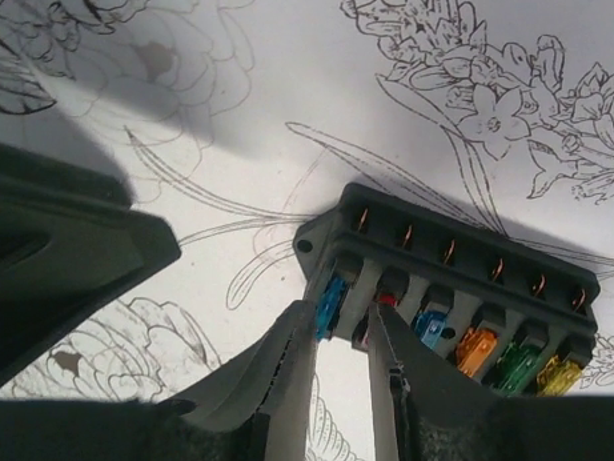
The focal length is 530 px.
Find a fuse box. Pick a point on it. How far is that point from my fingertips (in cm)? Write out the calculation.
Where the fingertips would meet: at (329, 314), depth ~ 14.9 cm
Fuse box: at (500, 308), depth ~ 16.5 cm
Forward = object depth - fingertip depth = 16.5 - 14.9 = 1.6 cm
Right of the fingertips ~ 5.3 cm
Down from the fingertips ~ 0.0 cm
Distance = sqrt(forward**2 + right**2 + down**2) = sqrt(1.6**2 + 5.3**2 + 0.0**2) = 5.5 cm
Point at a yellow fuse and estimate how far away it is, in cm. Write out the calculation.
Position in the image: (560, 375)
Edge pixels: (544, 368), (569, 388)
Span in the image = sqrt((569 - 544)**2 + (388 - 368)**2) = 32 px
Real span ~ 1.0 cm
Distance from the camera = focal length * real span / span in the image = 530 * 1.0 / 32 = 16.6 cm
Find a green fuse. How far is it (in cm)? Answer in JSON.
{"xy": [518, 360], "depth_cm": 17.1}
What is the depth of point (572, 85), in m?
0.15
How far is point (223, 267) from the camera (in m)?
0.20
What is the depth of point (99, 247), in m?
0.14
